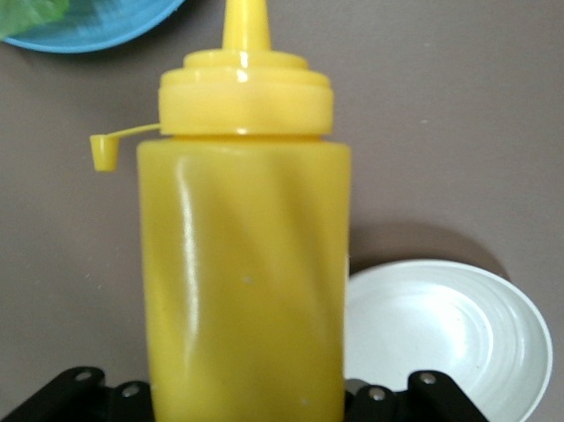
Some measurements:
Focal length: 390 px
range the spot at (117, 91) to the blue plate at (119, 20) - 4.1 centimetres
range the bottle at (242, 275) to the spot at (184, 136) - 3.1 centimetres
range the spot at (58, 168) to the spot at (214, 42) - 13.1 centimetres
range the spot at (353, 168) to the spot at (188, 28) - 12.8 centimetres
